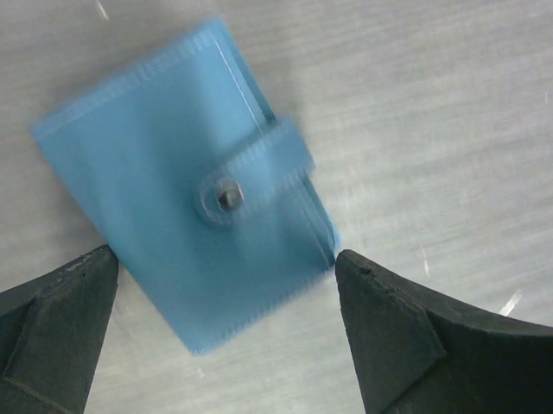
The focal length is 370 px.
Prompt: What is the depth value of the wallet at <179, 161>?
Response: 12.8 centimetres

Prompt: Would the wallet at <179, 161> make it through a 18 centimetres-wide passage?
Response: Yes

